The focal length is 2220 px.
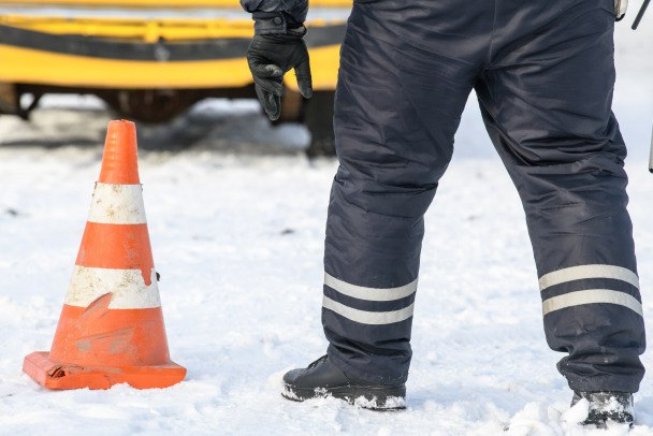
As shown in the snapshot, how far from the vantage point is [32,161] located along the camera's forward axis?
43.8 feet

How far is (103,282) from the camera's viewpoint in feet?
17.4

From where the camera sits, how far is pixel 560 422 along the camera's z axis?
4.39 metres

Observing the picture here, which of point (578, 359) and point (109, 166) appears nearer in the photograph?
point (578, 359)

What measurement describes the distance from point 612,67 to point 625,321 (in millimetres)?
548

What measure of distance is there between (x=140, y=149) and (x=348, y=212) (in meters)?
10.2

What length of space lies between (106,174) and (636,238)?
13.8 ft

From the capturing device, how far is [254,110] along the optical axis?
69.7 feet

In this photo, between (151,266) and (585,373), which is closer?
(585,373)

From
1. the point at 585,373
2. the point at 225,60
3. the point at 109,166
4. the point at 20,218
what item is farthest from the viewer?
the point at 225,60

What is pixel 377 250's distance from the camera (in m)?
4.64

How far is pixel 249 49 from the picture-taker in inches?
185

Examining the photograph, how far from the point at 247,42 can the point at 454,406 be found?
23.9 feet

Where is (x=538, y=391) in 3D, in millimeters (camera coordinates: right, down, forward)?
(499, 408, 5223)

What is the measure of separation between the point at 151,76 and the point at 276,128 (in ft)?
19.1

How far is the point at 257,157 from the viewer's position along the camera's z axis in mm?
14055

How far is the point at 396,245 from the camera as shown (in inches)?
183

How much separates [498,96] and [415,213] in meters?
0.32

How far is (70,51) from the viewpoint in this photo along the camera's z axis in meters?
12.0

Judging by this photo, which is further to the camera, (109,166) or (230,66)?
(230,66)

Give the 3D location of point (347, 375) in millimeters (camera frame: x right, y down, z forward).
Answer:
(46, 342, 4832)

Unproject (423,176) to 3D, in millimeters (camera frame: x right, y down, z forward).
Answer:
(200, -85, 4562)

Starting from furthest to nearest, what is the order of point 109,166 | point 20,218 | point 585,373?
point 20,218 → point 109,166 → point 585,373
